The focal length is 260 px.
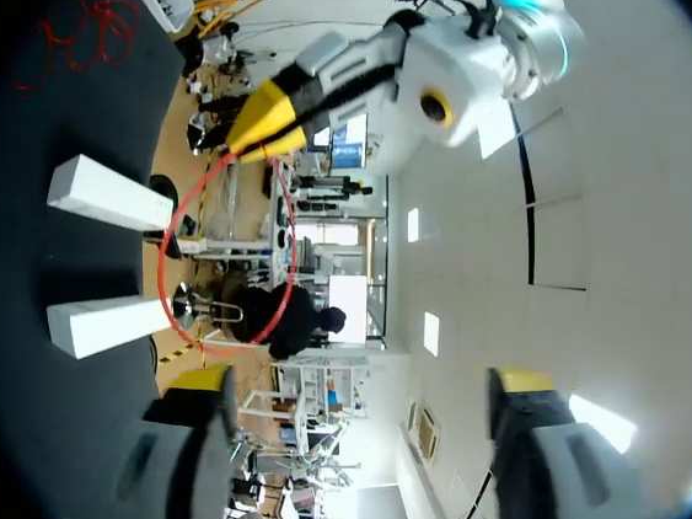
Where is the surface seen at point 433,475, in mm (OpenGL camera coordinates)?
(1246, -3266, -2723)

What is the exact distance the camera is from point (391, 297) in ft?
20.326

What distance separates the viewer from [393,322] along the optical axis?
6.064 meters

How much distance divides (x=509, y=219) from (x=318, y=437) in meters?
5.288

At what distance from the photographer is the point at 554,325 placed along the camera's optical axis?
1264 millimetres

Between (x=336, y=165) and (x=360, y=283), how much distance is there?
1.143m

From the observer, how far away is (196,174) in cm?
183.7

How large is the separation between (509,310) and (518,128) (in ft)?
5.060

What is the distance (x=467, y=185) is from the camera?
2.647 meters

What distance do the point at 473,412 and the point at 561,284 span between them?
1701 mm

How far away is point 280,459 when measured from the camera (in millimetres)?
2069

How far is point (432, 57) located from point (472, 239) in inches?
109.42

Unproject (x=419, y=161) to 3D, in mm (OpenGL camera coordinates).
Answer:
(1351, 1819, -4437)

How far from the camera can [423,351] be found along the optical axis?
3.927m

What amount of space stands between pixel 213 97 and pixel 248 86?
0.950 metres

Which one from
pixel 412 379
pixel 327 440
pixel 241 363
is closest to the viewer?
pixel 327 440

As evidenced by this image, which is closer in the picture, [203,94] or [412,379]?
[203,94]

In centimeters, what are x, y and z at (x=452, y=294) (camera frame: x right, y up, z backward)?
(133.1, -44.1, -302.7)

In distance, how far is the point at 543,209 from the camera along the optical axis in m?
1.421

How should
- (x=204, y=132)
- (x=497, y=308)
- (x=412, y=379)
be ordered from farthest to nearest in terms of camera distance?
(x=412, y=379) > (x=497, y=308) > (x=204, y=132)

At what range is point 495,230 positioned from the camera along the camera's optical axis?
2094 mm

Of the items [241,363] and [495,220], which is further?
[241,363]

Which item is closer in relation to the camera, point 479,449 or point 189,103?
point 189,103
